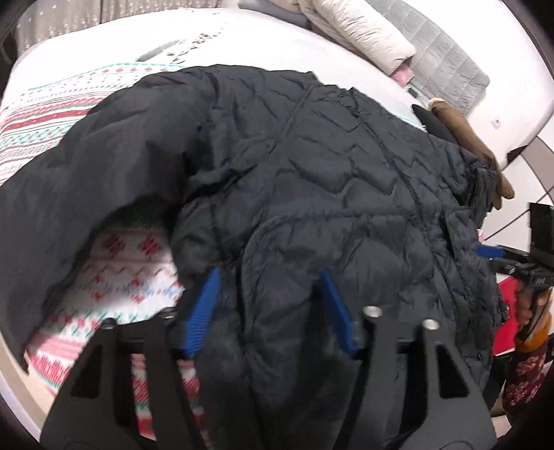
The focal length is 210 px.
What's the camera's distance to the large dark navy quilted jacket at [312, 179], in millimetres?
154 millimetres.
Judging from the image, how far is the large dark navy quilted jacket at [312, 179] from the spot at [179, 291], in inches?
4.6 inches.
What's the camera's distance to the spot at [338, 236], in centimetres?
13.4 centimetres.
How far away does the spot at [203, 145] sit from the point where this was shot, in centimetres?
12.7 centimetres.
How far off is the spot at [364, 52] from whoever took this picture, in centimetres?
84.9 centimetres.
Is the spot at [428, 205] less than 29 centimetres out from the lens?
Yes.
